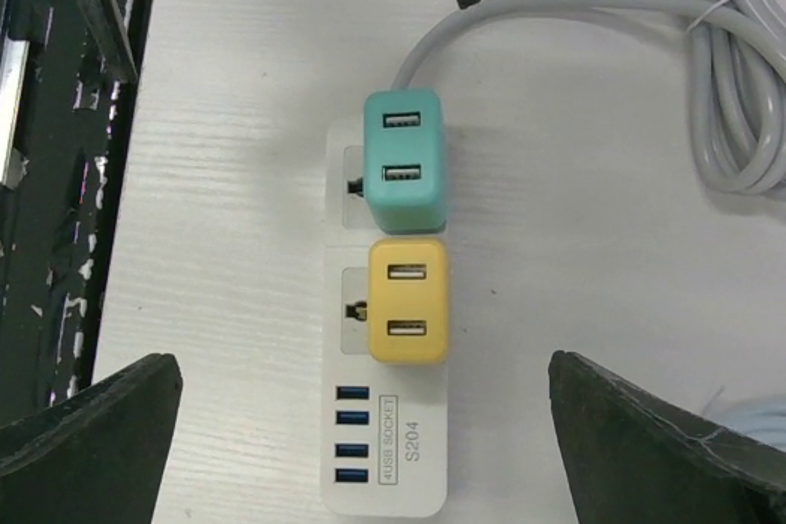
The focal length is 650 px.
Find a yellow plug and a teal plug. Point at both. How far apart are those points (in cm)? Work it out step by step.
Yellow plug: pixel (407, 312), depth ~ 20.6 cm
Teal plug: pixel (403, 183), depth ~ 20.9 cm
Gap across the image ~ 4.1 cm
Depth gap = 20.9 - 20.6 = 0.3 cm
Straight-line distance = sqrt(gap across the image**2 + depth gap**2) = sqrt(4.1**2 + 0.3**2) = 4.1 cm
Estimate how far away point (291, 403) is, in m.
0.280
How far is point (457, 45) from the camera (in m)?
0.293
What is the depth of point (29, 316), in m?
0.292
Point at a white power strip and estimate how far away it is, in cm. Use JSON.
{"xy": [394, 394], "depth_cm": 24.8}
